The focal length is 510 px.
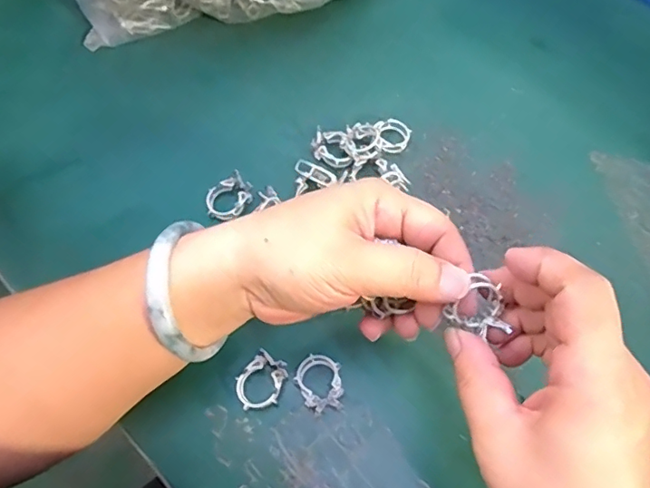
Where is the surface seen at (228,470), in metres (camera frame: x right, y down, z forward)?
(-0.052, 0.124, 0.285)

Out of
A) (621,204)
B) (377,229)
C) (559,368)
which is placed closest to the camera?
(559,368)

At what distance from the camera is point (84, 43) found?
1.338ft

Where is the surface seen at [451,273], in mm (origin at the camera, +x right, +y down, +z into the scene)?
(54, 13, 216)

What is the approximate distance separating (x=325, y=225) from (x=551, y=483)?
0.422 feet

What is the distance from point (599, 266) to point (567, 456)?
7.83 inches

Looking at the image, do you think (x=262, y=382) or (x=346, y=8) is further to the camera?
(x=346, y=8)

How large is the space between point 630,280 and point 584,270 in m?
0.177

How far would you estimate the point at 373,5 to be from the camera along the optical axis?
41.9 centimetres

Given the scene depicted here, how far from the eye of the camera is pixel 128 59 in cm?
40.4

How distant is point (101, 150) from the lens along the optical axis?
37.0 cm

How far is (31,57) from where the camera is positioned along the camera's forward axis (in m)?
0.403

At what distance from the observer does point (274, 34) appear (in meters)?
0.416

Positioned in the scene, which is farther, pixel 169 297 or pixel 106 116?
pixel 106 116

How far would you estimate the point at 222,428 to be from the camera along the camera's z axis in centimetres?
29.3

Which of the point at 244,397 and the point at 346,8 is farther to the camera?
the point at 346,8

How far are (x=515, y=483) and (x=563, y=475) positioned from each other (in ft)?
0.061

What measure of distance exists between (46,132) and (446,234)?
0.978 ft

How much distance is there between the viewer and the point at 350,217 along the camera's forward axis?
0.735ft

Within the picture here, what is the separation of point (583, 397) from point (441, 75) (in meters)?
0.291

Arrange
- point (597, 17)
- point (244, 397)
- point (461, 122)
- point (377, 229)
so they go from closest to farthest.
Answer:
1. point (377, 229)
2. point (244, 397)
3. point (461, 122)
4. point (597, 17)

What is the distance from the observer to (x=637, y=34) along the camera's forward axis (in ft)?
1.347

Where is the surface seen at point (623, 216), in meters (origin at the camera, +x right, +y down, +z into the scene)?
(0.206, -0.019, 0.343)
